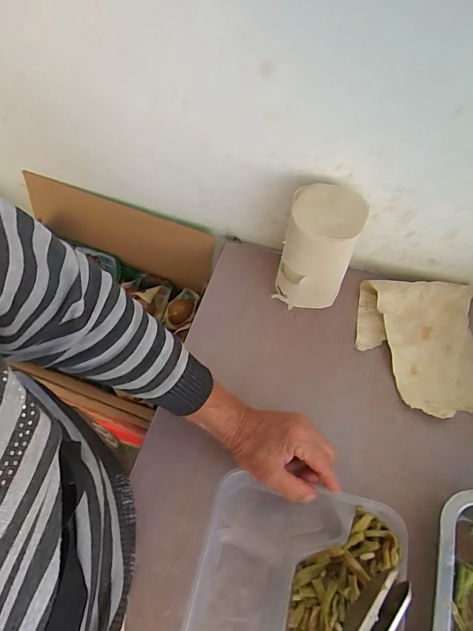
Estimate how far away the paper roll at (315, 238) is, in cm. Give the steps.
Endpoints: (335, 184), (308, 308)
Actual size ~ 14.8 cm
Size in the image = sqrt((335 - 308)**2 + (308 - 184)**2) = 127 px
Focal length ~ 390 px
Depth = focal length * actual size / size in the image = 390 * 14.8 / 127 = 45.4 cm
